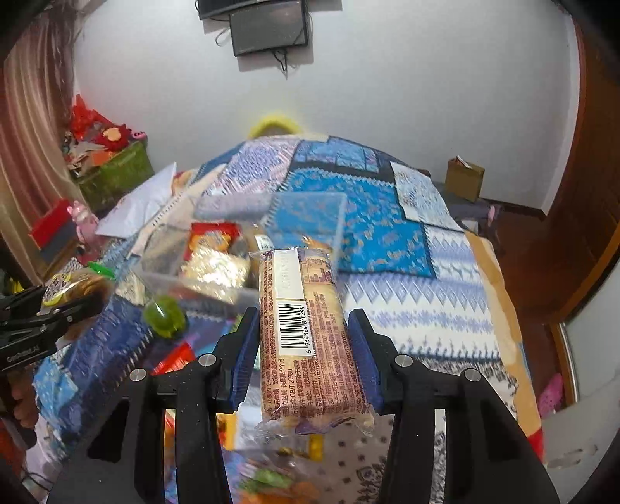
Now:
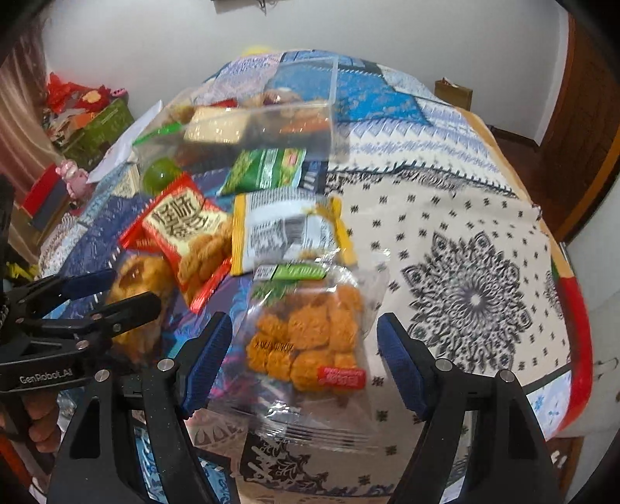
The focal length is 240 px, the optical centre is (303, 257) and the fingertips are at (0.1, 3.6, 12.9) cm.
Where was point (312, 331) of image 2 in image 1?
out of view
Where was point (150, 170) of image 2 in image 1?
[152, 306]
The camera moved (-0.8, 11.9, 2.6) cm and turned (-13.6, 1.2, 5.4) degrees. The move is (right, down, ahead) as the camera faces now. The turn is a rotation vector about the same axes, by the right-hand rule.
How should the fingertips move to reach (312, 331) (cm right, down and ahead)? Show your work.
Same point in image 1: out of view, so can't triangulate
Depth by eye ≈ 10.7 cm
Right of the camera = (x - centre x) * depth / focal length = (312 - 303) * 10.7 / 240 = 0.4 cm
Down from the camera = (y - centre y) * depth / focal length = (331 - 257) * 10.7 / 240 = 3.3 cm
Offset = (right, down, depth) - fingertips = (0.4, 3.3, 10.7) - (0.1, 3.6, 12.9) = (0.3, -0.3, -2.2) cm
Would the fingertips close on that exact spot? yes
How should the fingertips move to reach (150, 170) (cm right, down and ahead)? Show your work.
Same point in image 1: (152, 306)
Lens distortion: too large to triangulate
Depth by eye ≈ 21.9 cm
Right of the camera ≈ -17.2 cm
Down from the camera ≈ -9.9 cm
Offset = (right, down, depth) - fingertips = (-17.2, -9.9, 21.9) - (0.1, 3.6, 12.9) = (-17.3, -13.5, 9.0) cm
Would the fingertips close on that exact spot? no
